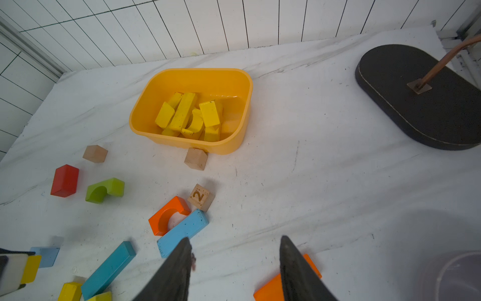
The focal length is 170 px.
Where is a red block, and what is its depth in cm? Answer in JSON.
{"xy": [66, 178], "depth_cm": 37.4}
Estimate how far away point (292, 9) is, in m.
0.379
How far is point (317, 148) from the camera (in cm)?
30.2
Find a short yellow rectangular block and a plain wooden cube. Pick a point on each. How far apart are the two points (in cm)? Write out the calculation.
Short yellow rectangular block: pixel (179, 121), depth ≈ 35.7 cm
Plain wooden cube: pixel (196, 158), depth ≈ 31.5 cm
Offset across the image ≈ 8.3 cm
Depth offset = 35.7 - 31.5 = 4.2 cm
Total distance = sqrt(offset across the image^2 + depth offset^2) = sqrt(8.3^2 + 4.2^2) = 9.3 cm
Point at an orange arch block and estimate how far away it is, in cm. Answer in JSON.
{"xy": [176, 205], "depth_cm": 28.5}
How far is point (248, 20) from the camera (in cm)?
41.0
